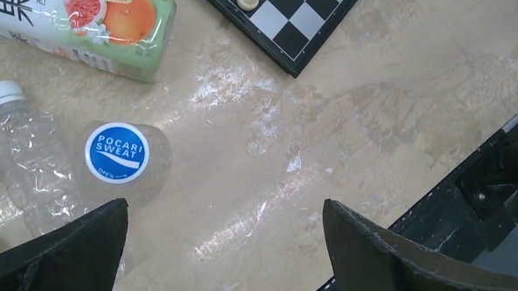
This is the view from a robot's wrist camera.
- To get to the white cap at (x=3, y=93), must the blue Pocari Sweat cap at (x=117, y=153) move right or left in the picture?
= left
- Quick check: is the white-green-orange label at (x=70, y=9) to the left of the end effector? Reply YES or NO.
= YES
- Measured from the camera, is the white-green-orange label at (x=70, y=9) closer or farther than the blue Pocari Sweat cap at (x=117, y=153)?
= farther
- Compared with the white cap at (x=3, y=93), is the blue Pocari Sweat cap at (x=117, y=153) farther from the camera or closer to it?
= closer
